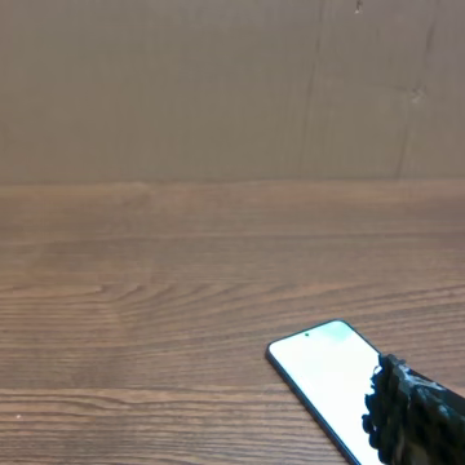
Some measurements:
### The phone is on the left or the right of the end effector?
Confirmed: right.

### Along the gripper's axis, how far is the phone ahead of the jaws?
About 16.8 centimeters.

